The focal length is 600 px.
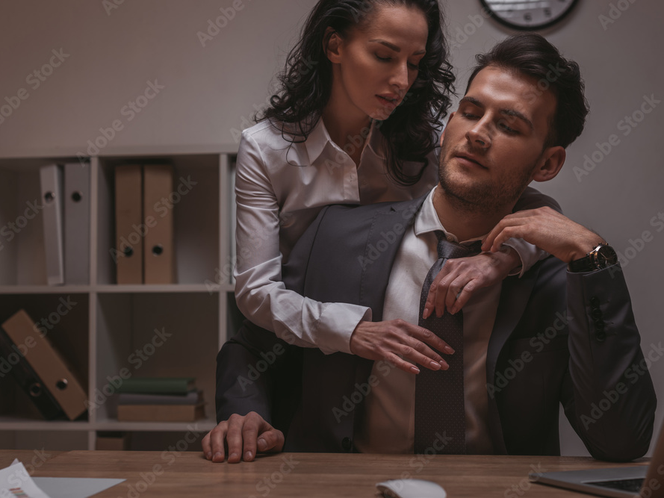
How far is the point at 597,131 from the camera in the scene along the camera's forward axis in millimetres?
2346

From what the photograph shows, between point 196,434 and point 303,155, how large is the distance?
120cm

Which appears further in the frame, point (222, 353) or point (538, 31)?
point (538, 31)

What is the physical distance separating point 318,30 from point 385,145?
38 centimetres

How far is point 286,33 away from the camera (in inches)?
94.9

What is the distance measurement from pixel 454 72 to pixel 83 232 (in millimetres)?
1551

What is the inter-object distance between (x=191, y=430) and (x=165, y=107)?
1.28 metres

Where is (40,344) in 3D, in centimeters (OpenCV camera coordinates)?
(-105, 34, 213)

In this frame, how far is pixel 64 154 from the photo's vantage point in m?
2.13

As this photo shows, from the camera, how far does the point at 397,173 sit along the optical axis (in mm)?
1667

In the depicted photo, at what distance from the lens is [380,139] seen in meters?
1.71

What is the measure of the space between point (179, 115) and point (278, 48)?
49cm

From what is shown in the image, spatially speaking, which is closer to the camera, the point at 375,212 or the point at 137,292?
the point at 375,212

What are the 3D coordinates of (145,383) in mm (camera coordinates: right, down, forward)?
(-669, 482, 2126)

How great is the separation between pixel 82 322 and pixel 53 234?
17.7 inches

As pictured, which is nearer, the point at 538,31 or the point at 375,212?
the point at 375,212

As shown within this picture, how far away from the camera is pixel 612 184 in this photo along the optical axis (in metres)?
2.34

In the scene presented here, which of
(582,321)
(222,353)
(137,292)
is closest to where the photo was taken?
(582,321)

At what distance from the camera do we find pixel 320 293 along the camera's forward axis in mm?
1432

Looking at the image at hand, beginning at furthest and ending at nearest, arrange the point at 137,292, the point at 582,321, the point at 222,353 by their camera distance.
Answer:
the point at 137,292
the point at 222,353
the point at 582,321

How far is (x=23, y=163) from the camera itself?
227 centimetres

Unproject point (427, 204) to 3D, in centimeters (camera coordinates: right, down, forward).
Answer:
(24, -11, 149)

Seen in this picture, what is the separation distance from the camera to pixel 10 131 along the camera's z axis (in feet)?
8.11
